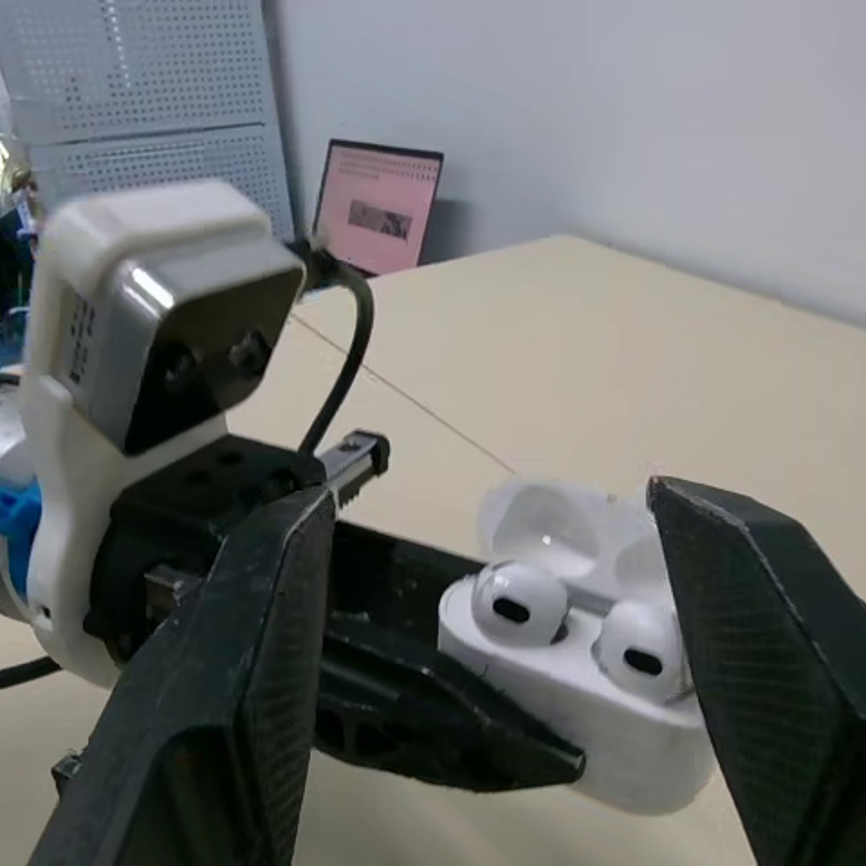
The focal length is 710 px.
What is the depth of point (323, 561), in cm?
9.6
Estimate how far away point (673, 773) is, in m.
0.107
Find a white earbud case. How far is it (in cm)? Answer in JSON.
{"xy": [634, 731], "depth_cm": 10.8}
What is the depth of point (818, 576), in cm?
6.9
